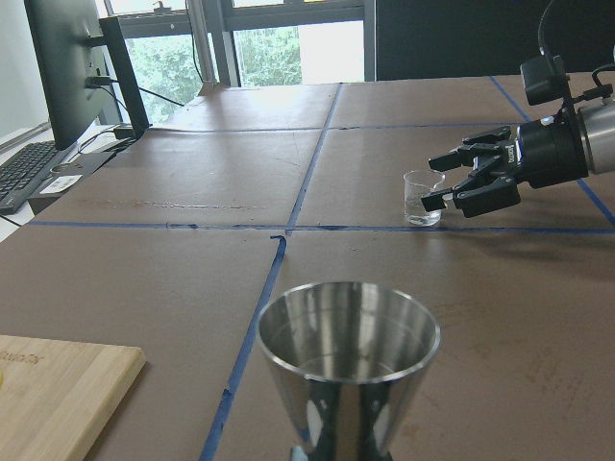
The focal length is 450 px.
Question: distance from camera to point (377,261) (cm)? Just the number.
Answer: 50.9

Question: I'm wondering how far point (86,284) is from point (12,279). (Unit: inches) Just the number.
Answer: 3.9

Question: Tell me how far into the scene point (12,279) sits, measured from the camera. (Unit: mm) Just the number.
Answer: 534

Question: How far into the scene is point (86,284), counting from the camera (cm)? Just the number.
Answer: 51.5

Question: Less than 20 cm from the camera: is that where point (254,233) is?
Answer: No

